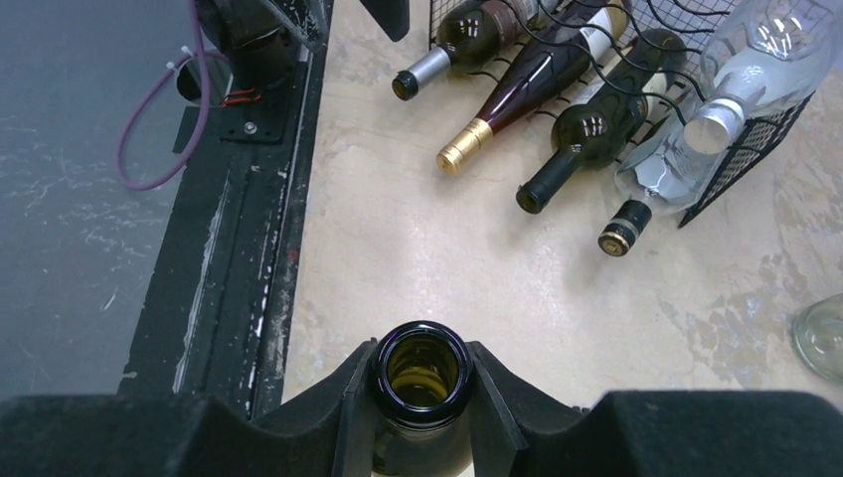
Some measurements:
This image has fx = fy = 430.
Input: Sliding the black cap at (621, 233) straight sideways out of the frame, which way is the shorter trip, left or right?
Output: right
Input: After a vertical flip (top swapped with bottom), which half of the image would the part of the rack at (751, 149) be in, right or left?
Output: right
